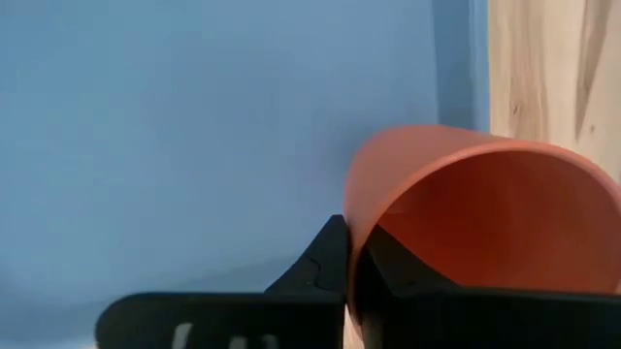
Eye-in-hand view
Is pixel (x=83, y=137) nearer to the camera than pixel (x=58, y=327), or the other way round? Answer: Pixel (x=83, y=137) is the nearer one.
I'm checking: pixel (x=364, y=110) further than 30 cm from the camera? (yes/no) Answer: No
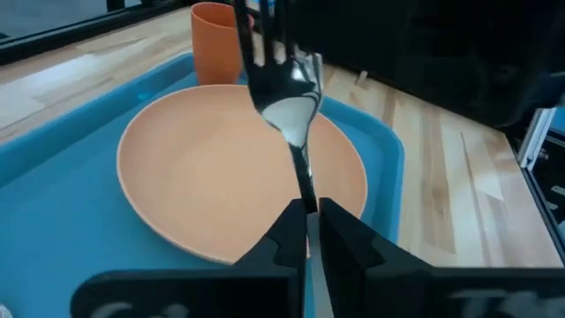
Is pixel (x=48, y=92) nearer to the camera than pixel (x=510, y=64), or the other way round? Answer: Pixel (x=510, y=64) is the nearer one.
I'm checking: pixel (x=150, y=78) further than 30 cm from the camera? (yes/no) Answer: Yes
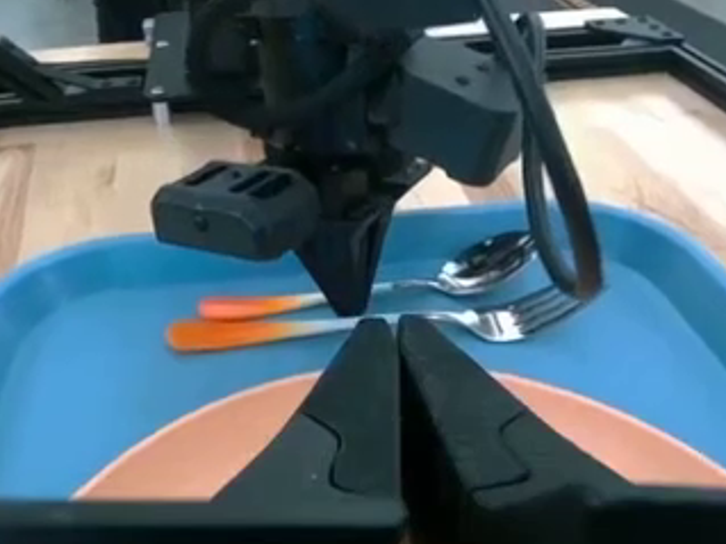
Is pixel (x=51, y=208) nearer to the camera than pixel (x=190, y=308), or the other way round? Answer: Pixel (x=190, y=308) is the nearer one.
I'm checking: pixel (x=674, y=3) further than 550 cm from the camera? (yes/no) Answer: No
